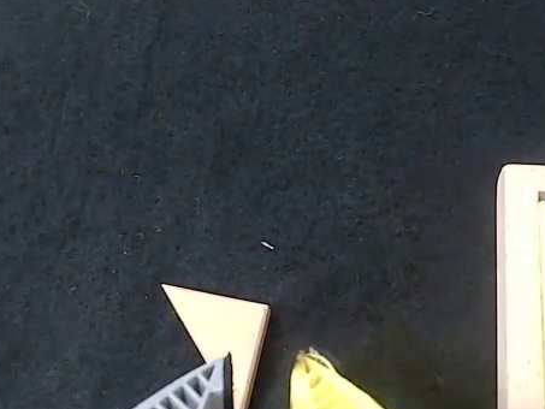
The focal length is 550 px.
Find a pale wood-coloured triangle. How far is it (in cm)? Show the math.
Position in the image: (224, 321)
Edges: (200, 353), (270, 313)
Size in the image = sqrt((270 - 200)^2 + (353 - 313)^2) = 81 px
Physical size: about 2.4 cm
Distance from the camera = focal length * physical size / size in the image = 550 * 2.4 / 81 = 16.3 cm
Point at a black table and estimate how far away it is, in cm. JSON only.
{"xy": [66, 140], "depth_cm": 20.6}
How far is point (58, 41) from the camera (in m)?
0.226
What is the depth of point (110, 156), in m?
0.201
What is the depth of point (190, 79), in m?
0.208
